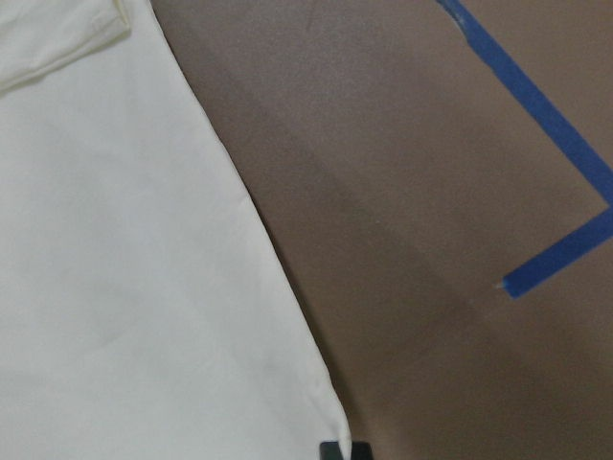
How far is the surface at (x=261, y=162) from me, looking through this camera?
Its depth is about 22.6 centimeters.
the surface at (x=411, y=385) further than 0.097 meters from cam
yes
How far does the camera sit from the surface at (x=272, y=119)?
The surface at (x=272, y=119) sits about 22.8 centimeters away.
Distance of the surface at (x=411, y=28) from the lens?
Estimated at 21.8 centimeters.
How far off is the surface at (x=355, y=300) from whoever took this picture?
Roughly 20.5 centimeters.
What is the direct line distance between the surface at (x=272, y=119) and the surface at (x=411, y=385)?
The distance is about 14.5 centimeters.
